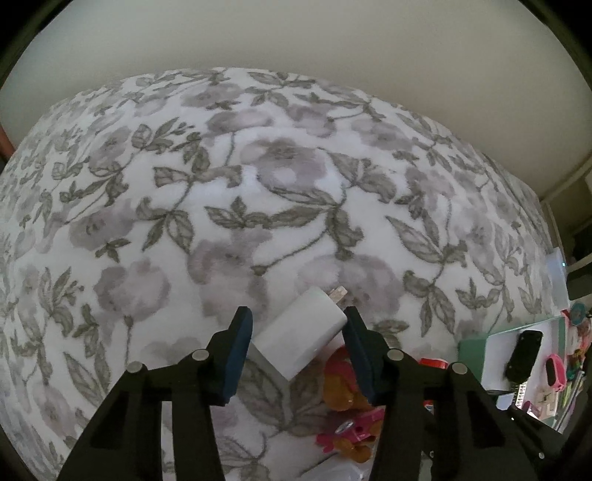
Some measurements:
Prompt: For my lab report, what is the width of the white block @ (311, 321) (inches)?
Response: 1.0 in

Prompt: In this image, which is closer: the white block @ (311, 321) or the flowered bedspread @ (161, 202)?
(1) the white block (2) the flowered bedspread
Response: (1)

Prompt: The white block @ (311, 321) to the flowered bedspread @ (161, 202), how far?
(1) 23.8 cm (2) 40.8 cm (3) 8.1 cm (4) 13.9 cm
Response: (4)

